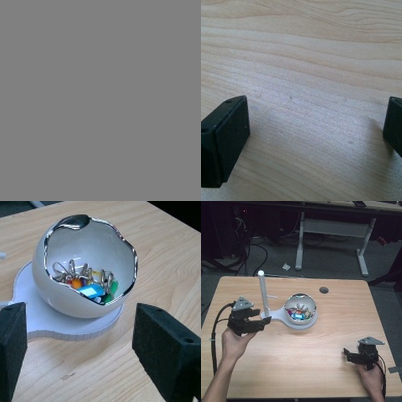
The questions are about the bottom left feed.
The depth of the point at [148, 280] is 415 mm.
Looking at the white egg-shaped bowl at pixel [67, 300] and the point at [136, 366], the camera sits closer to the white egg-shaped bowl at pixel [67, 300].
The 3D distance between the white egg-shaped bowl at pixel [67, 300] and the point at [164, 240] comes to 341 mm.
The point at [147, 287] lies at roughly 405 mm from the camera.
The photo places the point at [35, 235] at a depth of 428 mm.
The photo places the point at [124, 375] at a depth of 286 mm.
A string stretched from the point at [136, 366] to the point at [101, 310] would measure 91 mm.
